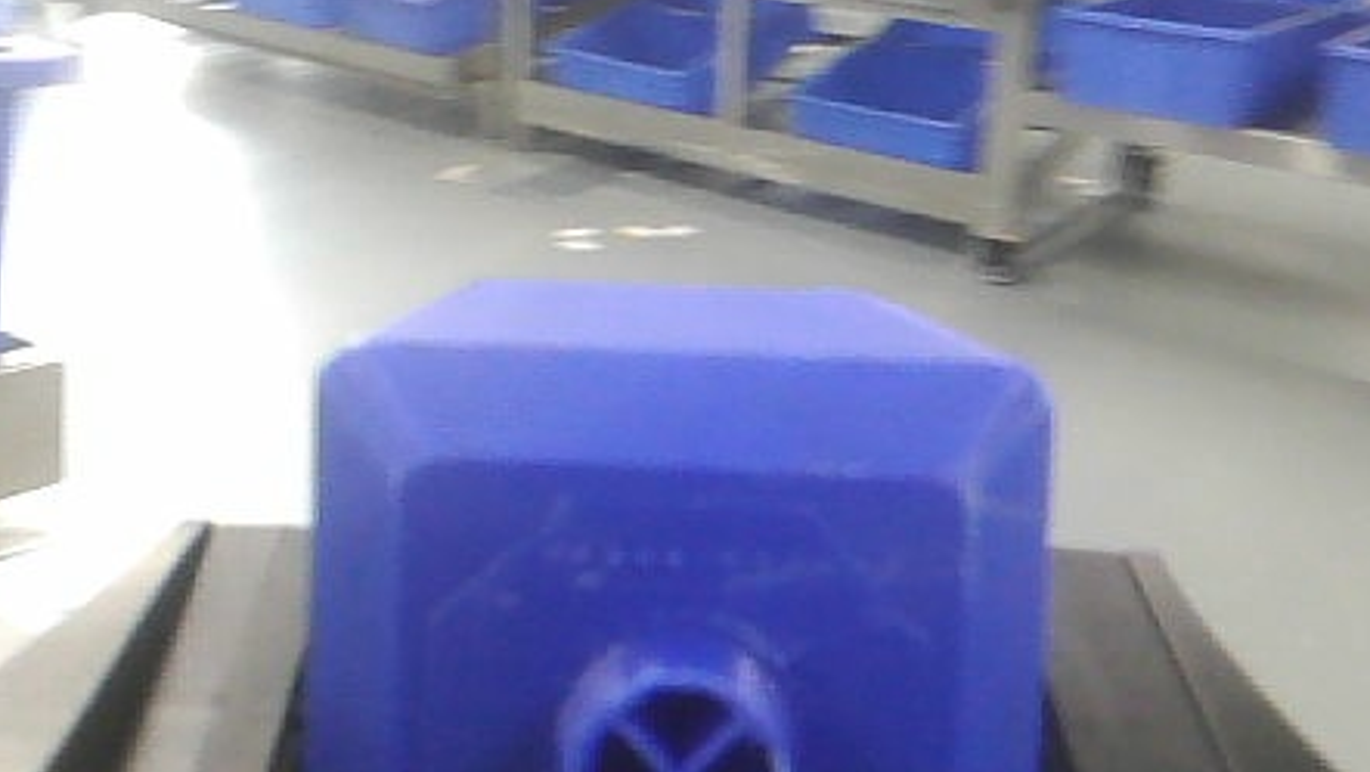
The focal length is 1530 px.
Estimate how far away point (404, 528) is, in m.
0.09
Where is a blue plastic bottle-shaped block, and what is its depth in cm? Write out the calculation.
Pixel: (674, 674)
Edges: (312, 665), (1043, 687)
Apparent size = sqrt((1043 - 312)^2 + (687 - 665)^2) = 731 px
Actual size ≈ 4.5 cm
Depth = focal length * actual size / apparent size = 1530 * 4.5 / 731 = 9.4 cm
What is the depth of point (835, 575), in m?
0.09
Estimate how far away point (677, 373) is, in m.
0.10
